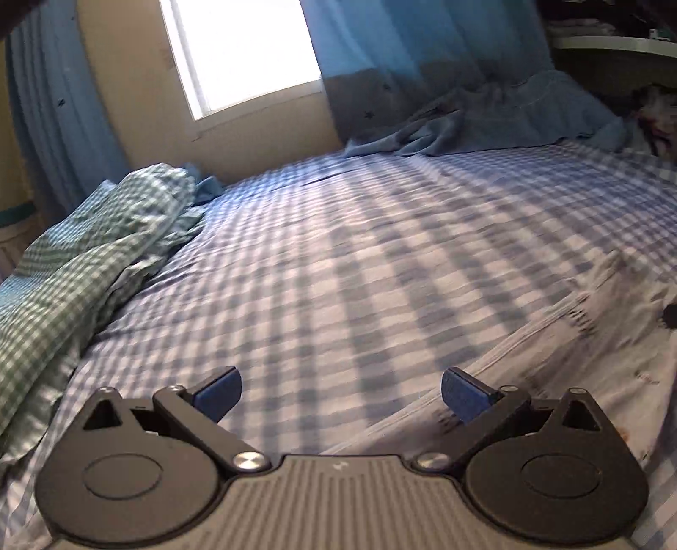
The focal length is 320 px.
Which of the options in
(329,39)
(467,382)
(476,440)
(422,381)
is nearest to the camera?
(476,440)

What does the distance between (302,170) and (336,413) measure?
85.1 centimetres

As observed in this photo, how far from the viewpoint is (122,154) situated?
0.913 meters

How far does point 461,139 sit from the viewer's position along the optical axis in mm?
748

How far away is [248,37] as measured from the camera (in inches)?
33.32

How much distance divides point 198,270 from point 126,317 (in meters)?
0.147

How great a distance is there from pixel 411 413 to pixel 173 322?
1.075ft

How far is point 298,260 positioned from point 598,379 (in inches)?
14.44

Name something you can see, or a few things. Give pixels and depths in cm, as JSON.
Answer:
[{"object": "checked bedsheet", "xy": [338, 253], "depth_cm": 40.5}]

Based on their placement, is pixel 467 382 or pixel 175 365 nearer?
pixel 467 382

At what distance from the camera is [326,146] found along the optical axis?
3.441 ft

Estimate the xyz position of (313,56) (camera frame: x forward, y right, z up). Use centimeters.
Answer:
(83.3, -9.6, 79.7)

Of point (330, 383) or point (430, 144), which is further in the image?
point (430, 144)

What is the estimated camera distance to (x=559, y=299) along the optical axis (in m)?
0.238

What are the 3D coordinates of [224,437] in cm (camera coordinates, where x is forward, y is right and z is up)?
(6.9, -3.0, -3.6)

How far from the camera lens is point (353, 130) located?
3.313 feet

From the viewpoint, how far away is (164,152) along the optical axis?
0.967m

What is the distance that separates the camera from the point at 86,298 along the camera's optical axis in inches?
14.53
